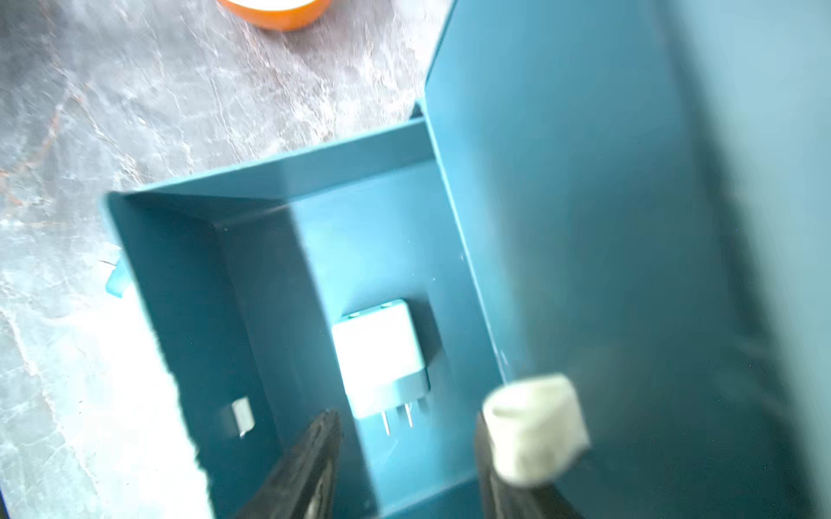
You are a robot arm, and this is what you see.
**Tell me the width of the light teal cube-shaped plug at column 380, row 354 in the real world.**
4.1cm

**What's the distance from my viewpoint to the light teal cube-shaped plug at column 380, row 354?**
14.4cm

